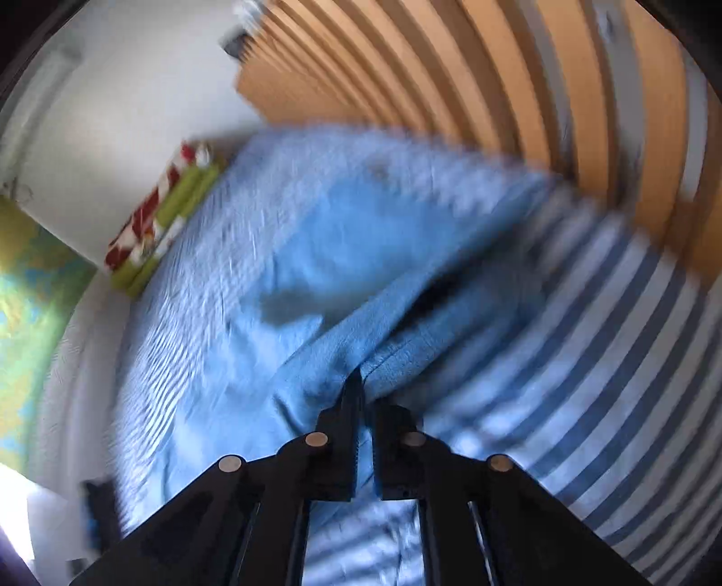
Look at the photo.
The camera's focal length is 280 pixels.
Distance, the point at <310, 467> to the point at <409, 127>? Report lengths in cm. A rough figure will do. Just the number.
37
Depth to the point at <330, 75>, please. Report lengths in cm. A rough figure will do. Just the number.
31
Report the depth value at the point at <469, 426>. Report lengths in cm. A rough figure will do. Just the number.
12
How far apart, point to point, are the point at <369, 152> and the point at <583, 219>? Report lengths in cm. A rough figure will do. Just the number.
27
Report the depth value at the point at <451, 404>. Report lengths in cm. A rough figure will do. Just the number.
13
